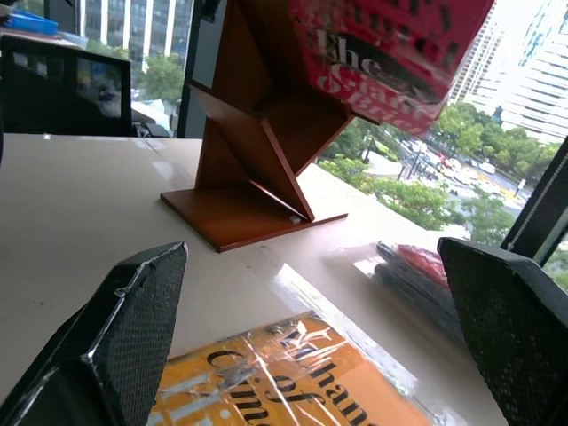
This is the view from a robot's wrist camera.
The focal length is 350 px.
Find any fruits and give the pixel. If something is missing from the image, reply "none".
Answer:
none
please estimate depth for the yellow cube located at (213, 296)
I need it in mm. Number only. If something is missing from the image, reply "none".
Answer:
none
